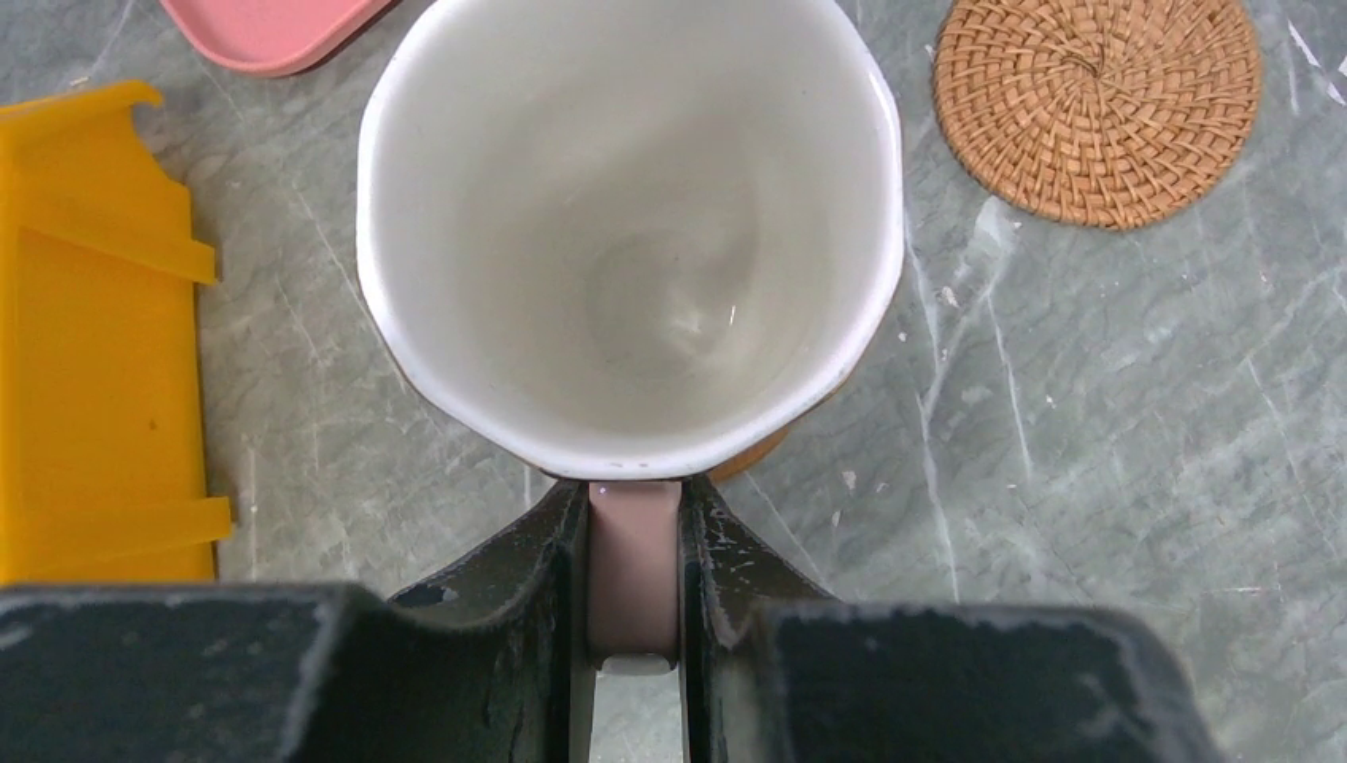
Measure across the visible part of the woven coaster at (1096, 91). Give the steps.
Actual size ≈ 9.6 cm
Edge pixels: (937, 114), (1254, 114)
Size in pixels = 1254 - 937 = 317 px
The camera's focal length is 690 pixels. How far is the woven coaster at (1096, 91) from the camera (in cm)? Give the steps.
Distance = focal length · actual size / size in pixels = 690 · 9.6 / 317 = 20.9 cm
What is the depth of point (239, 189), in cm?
24.9
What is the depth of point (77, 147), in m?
0.197
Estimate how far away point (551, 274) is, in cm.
14.7
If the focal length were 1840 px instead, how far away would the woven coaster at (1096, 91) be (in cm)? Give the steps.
Distance = focal length · actual size / size in pixels = 1840 · 9.6 / 317 = 55.7 cm
